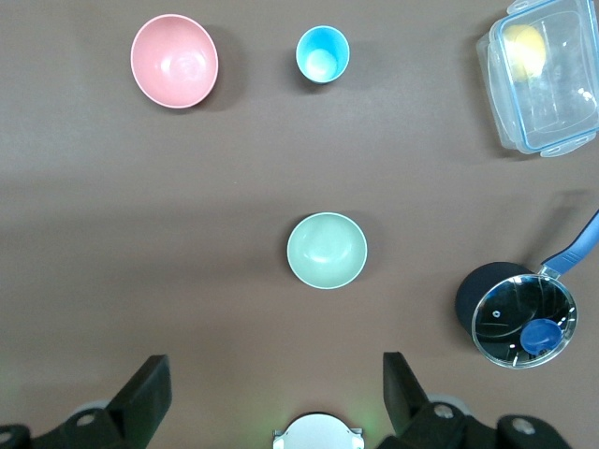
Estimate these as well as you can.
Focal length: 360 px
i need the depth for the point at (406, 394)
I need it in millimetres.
116 mm

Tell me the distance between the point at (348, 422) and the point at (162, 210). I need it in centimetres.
56.3 cm

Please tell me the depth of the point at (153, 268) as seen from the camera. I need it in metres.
0.682 m

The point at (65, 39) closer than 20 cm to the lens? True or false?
False

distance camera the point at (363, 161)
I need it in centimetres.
62.5 cm

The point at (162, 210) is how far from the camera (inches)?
25.9 in

